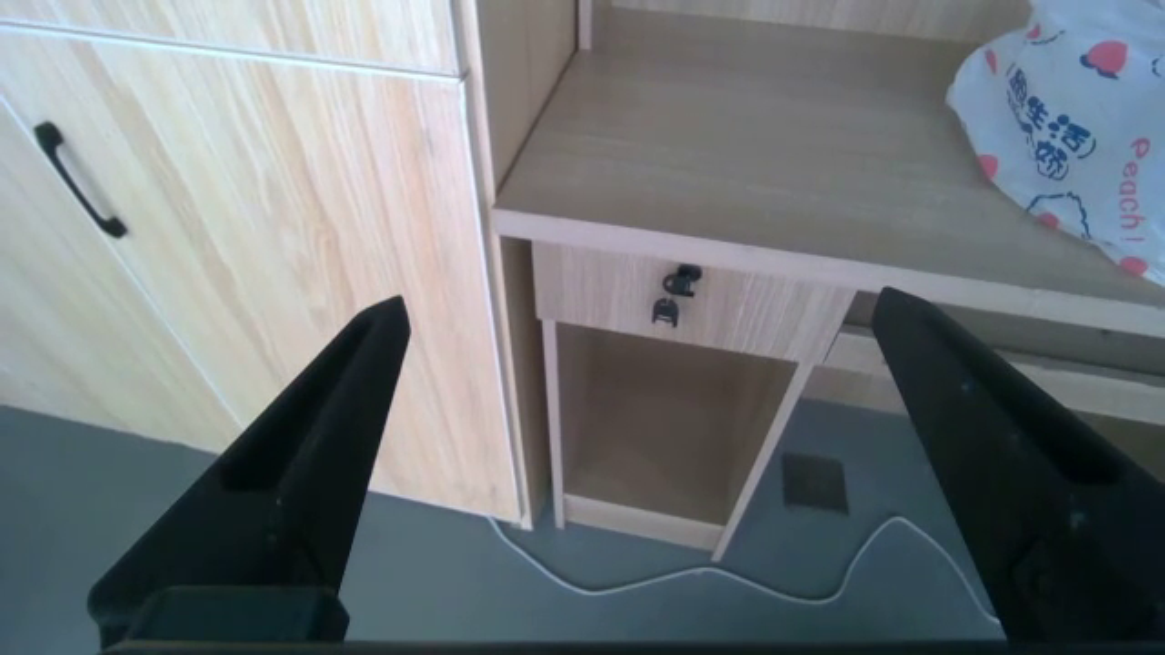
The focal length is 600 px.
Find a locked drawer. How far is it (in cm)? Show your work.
Position in the image: (758, 315)
Edge pixels: (536, 280), (838, 327)
Span in pixels = √((838 - 536)² + (327 - 280)²) = 306 px
True span ≈ 27.9 cm
Distance from the camera = focal length × true span / span in pixels = 600 × 27.9 / 306 = 54.7 cm
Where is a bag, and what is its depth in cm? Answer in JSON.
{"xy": [1058, 90], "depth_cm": 45.2}
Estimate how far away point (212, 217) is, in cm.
61.3
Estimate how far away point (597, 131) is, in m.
0.580
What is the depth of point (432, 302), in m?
0.624
